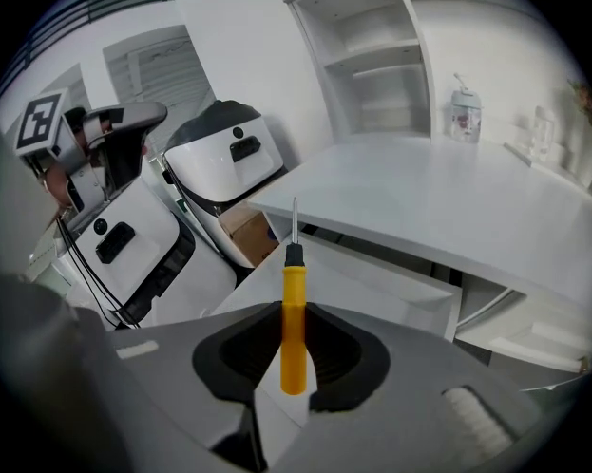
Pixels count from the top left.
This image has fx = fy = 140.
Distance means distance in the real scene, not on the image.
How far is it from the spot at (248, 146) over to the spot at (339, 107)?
approx 0.409 metres
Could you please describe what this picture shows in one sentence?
A gripper with black fingertips holds a yellow and black screwdriver upright in front of a white desk with an open drawer, with white robotic equipment on the left and a bottle on the desktop.
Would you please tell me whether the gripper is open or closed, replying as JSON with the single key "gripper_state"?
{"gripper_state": "closed"}
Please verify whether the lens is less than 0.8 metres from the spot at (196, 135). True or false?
true
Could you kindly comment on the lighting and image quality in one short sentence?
The scene is brightly lit, with wide-angle distortion, dark corners and a slightly soft image.
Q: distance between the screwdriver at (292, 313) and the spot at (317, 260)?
Roughly 0.246 metres in a straight line.
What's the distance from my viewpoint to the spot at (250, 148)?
The camera is 0.568 metres from the spot at (250, 148).
